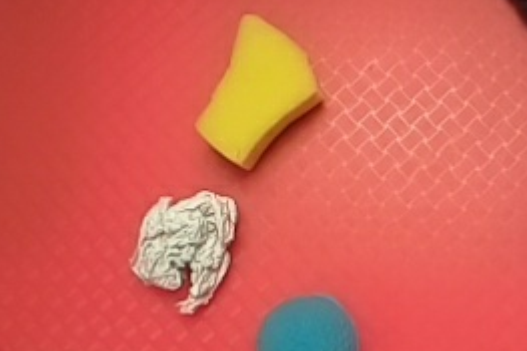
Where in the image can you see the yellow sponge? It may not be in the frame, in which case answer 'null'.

(257,93)

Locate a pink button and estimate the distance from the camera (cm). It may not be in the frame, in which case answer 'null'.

null

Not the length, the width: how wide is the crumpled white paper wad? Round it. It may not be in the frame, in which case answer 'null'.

Around 4cm

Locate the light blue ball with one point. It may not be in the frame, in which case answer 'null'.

(307,345)

